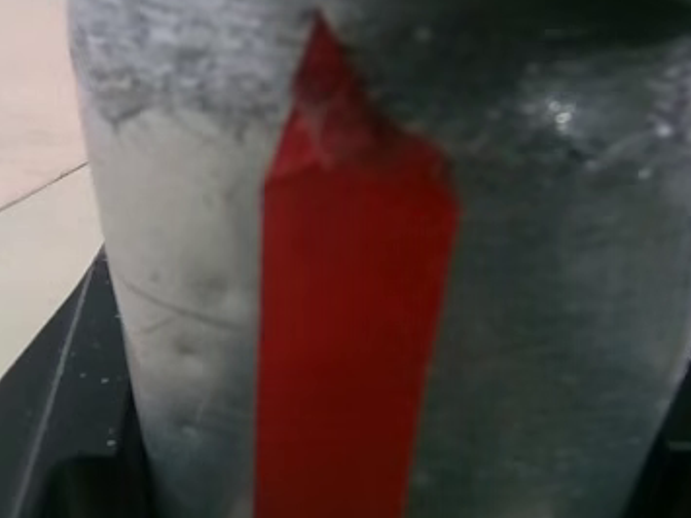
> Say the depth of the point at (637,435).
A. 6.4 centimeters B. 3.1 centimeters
A.
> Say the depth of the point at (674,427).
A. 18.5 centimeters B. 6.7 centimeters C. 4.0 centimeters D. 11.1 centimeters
B.
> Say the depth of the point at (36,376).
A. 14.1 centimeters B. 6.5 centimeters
B.
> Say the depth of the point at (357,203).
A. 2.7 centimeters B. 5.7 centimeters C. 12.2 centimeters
B.
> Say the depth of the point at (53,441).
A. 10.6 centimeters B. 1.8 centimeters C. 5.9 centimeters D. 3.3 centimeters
C.
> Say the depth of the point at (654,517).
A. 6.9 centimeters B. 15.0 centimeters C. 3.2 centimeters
A.
